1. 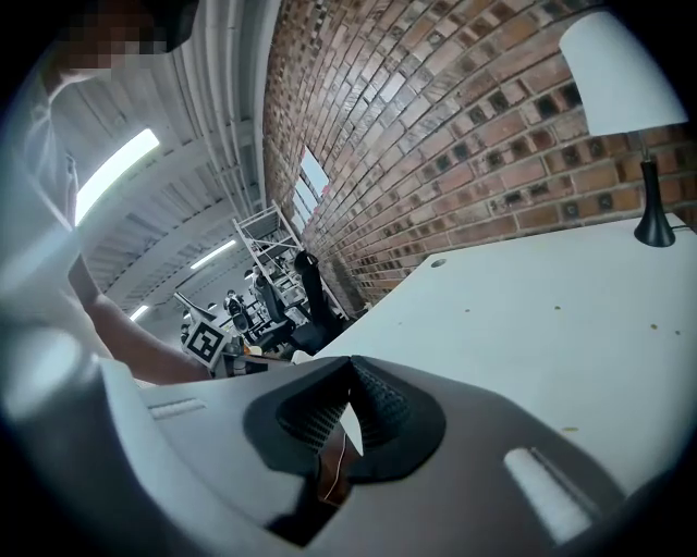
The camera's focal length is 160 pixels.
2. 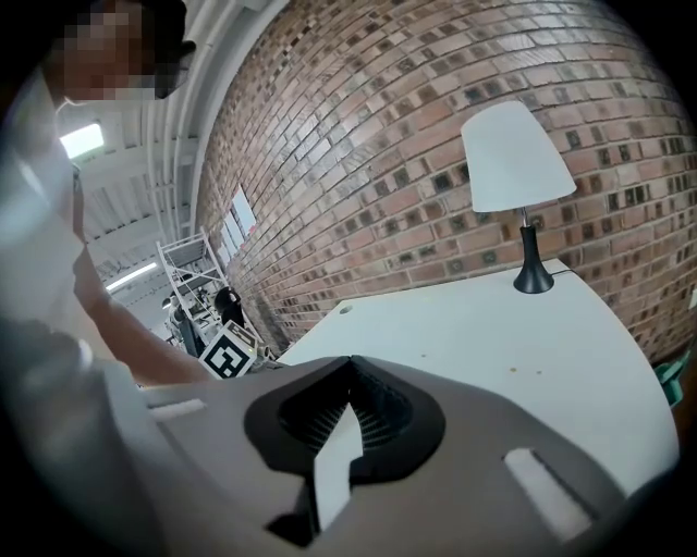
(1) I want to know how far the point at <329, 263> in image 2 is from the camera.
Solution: 73 cm
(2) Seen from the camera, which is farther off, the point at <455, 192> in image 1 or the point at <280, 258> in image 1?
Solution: the point at <280, 258> in image 1
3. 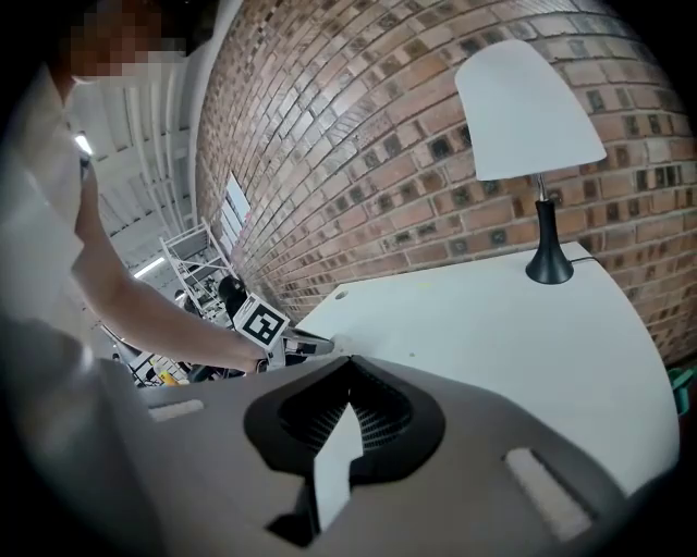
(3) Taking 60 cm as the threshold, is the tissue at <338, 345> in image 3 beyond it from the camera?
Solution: nope
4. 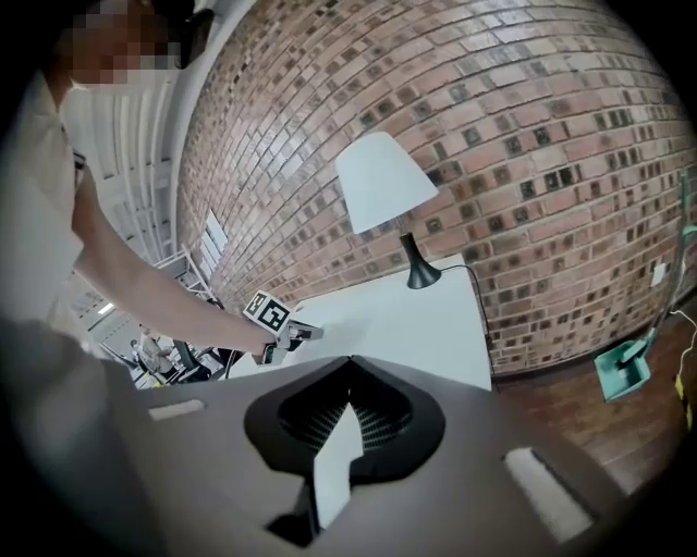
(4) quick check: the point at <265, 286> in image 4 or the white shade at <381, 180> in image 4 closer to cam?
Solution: the white shade at <381, 180> in image 4
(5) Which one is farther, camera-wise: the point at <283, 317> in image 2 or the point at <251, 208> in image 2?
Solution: the point at <283, 317> in image 2
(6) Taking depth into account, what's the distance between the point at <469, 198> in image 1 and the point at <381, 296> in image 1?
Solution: 93 cm
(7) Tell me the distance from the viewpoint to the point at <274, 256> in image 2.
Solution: 96 cm
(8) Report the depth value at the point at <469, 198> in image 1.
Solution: 41 cm
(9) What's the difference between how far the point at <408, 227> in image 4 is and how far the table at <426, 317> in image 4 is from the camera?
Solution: 18 cm
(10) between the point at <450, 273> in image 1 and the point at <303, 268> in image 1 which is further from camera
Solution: the point at <303, 268> in image 1
